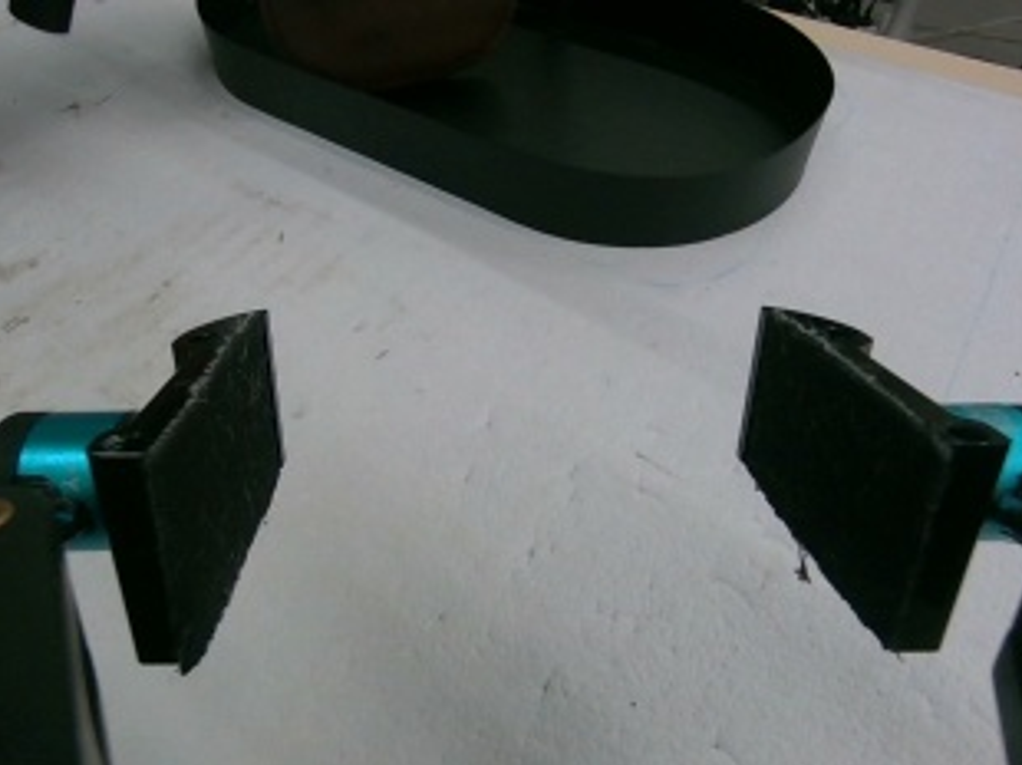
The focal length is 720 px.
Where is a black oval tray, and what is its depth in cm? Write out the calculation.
Pixel: (621, 133)
Opposite edges: (295, 123), (819, 123)
Size in the image = 819 - 295 = 524 px
True size ≈ 21.4 cm
Depth = focal length * true size / size in the image = 720 * 21.4 / 524 = 29.4 cm
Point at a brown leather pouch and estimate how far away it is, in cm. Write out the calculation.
Pixel: (384, 44)
Opposite edges: (278, 44), (492, 44)
Size in the image = 492 - 278 = 214 px
True size ≈ 9.4 cm
Depth = focal length * true size / size in the image = 720 * 9.4 / 214 = 31.6 cm
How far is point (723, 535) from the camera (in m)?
0.182
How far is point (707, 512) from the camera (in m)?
0.187
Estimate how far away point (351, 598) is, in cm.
17.5
